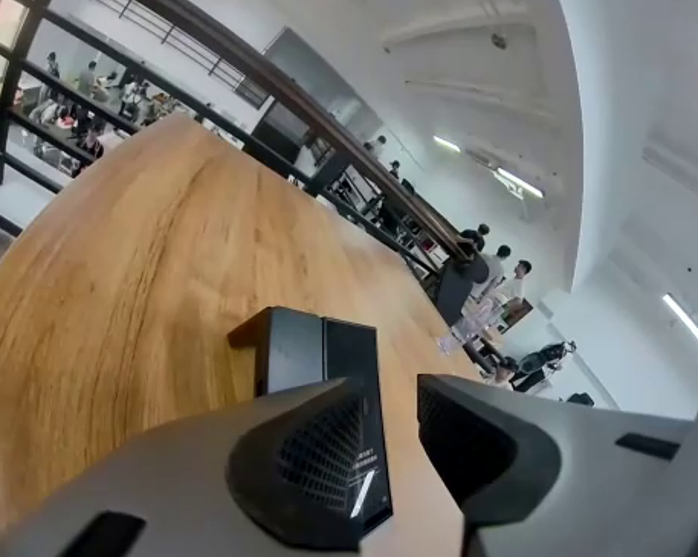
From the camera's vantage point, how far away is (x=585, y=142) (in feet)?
2.850

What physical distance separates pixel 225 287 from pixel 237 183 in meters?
0.278

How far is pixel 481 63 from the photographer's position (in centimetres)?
232.3

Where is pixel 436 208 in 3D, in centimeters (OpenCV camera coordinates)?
(225.2, -186.8, 559.3)

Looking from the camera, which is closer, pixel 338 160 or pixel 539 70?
pixel 338 160

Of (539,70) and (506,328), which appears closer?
(539,70)

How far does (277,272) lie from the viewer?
13.83 inches

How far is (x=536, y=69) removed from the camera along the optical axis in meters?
1.611

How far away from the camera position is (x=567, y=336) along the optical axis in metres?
3.066

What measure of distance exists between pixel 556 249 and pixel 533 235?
611 mm

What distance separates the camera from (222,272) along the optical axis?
27.3 centimetres

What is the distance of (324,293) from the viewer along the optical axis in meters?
0.402

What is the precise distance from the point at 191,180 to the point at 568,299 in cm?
536.4

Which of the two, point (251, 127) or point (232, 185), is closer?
point (232, 185)

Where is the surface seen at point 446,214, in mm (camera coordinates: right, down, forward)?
(2492, -1675, 5447)

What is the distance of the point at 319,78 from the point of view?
4.623 metres

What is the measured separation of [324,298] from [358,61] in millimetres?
6460
